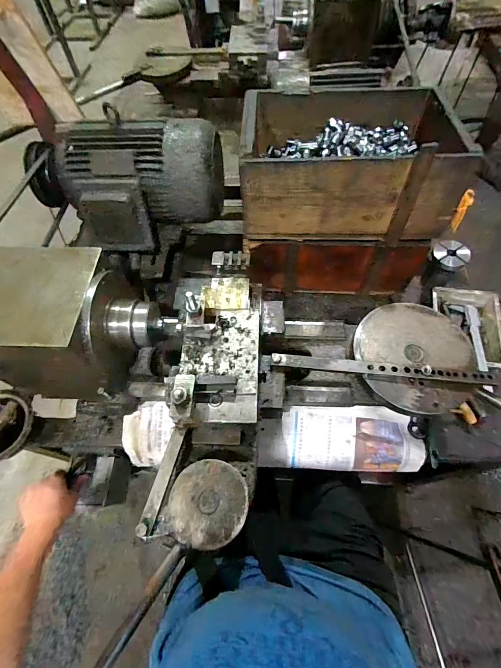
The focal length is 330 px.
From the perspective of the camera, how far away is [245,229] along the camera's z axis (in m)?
0.595

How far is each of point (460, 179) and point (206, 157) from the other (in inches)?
16.54

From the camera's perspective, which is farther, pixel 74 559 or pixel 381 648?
pixel 74 559

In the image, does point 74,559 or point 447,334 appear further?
point 74,559

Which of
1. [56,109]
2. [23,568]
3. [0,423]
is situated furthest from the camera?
[56,109]

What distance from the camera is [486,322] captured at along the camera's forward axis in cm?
68.1

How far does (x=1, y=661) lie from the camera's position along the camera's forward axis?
0.321 meters

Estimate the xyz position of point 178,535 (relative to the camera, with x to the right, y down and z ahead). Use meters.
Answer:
(-0.088, 0.245, 0.401)

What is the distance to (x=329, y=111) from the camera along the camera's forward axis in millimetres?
620

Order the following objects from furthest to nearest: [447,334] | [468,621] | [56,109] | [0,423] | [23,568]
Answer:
[468,621], [56,109], [0,423], [447,334], [23,568]

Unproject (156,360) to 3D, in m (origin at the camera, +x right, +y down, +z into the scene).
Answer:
(-0.197, 0.056, 0.687)

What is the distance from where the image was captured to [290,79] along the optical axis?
31.94 inches

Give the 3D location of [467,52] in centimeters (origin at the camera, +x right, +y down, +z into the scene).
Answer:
(112.3, -145.5, 170.3)

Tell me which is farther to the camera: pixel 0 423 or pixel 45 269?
pixel 0 423

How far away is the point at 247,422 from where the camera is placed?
1.414 ft

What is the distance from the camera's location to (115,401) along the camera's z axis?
528mm

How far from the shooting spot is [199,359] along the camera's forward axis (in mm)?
478

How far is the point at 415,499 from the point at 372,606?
0.822 meters

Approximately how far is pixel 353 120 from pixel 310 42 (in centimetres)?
54.0

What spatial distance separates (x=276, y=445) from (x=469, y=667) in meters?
1.081

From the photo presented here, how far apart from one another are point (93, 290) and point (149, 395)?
20.9 cm

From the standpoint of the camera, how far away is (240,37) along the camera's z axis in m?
1.009

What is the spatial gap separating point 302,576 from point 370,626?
0.342ft
